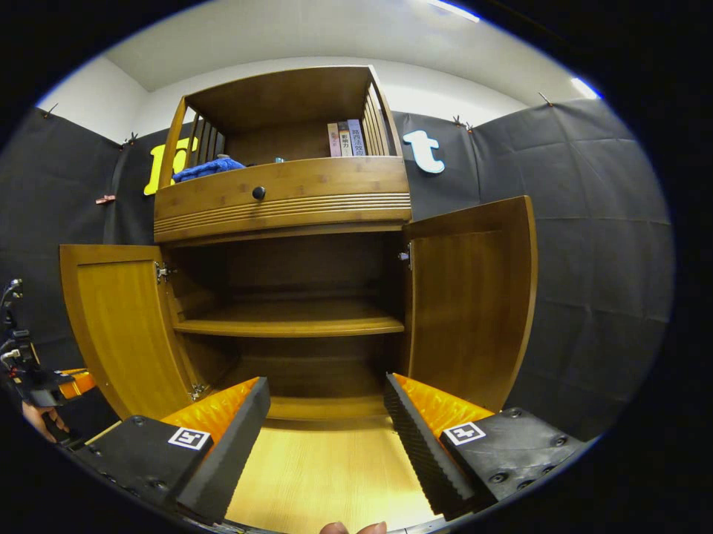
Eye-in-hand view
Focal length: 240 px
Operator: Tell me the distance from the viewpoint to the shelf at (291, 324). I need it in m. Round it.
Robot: around 0.50 meters
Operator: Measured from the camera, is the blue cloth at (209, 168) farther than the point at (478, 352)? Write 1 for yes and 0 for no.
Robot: 1
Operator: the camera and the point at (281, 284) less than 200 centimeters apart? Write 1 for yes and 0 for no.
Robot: 1
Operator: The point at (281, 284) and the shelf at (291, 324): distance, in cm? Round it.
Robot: around 35 centimeters
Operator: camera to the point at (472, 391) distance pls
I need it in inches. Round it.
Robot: around 9 inches
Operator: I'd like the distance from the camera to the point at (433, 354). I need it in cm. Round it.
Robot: around 37 centimeters
